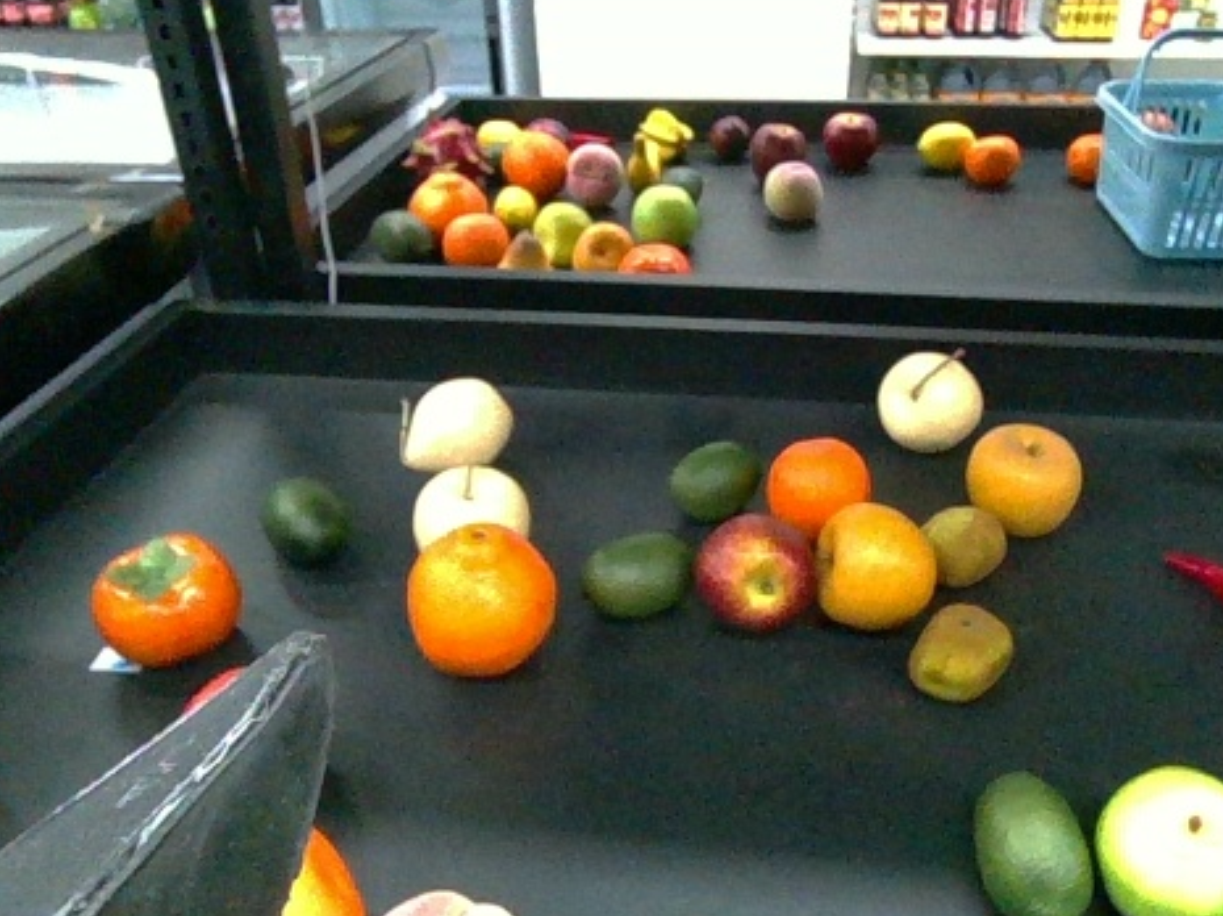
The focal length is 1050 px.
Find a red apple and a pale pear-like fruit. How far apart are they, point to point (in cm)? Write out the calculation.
Red apple: pixel (756, 577), depth ≈ 70.3 cm
Pale pear-like fruit: pixel (458, 425), depth ≈ 86.3 cm
Gap in the image plane ≈ 25.6 cm
Depth gap = 86.3 - 70.3 = 16.0 cm
Straight-line distance = √(gap in the image plane² + depth gap²) = √(25.6² + 16.0²) = 30.2 cm
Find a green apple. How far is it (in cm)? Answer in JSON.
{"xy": [1190, 862], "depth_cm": 50.9}
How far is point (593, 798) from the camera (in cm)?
61.0
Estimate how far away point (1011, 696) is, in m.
0.669
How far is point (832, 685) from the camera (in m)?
0.680
